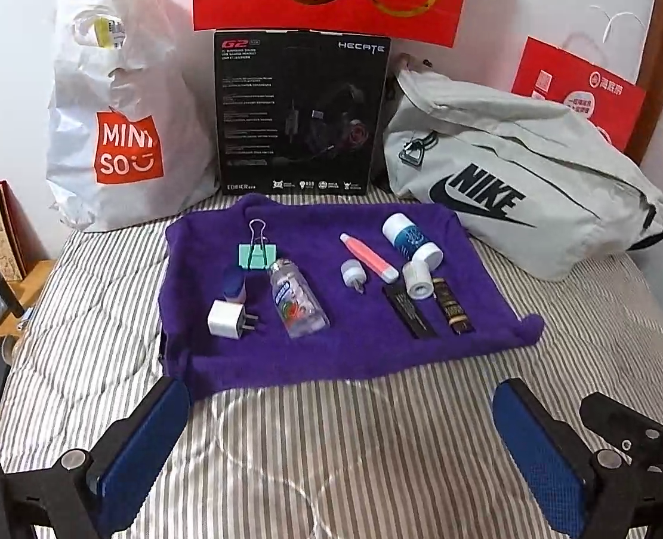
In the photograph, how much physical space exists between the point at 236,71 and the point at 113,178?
19.0 centimetres

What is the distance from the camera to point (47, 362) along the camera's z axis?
0.939 feet

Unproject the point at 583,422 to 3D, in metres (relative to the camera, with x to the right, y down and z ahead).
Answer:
(0.122, 0.074, 0.135)

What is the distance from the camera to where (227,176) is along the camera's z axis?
18.84 inches

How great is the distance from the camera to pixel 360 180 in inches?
20.06

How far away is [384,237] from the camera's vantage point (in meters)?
0.448

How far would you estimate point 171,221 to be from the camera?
45.9cm

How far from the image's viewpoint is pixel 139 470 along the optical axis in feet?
0.237

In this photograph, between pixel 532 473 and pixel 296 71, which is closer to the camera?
pixel 532 473

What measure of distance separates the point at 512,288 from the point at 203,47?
50.0cm

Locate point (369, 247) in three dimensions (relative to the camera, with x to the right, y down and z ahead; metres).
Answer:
(0.045, -0.026, 0.435)

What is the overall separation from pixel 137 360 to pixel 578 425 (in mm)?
437

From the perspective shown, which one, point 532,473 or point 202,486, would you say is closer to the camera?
point 532,473

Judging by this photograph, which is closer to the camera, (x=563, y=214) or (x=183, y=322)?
(x=183, y=322)

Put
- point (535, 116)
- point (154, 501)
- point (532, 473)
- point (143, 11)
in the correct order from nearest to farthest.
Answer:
point (532, 473), point (154, 501), point (143, 11), point (535, 116)

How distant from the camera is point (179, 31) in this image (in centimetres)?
37.0

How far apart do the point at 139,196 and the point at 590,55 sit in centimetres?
76.3

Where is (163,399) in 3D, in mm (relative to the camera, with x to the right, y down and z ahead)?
(-48, 36, 91)

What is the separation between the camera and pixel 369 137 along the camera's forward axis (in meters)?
0.462

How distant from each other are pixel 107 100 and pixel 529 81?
565 millimetres

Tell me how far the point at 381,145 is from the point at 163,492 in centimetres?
49.3

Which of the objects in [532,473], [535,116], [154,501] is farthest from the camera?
[535,116]

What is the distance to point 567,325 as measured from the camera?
374 millimetres
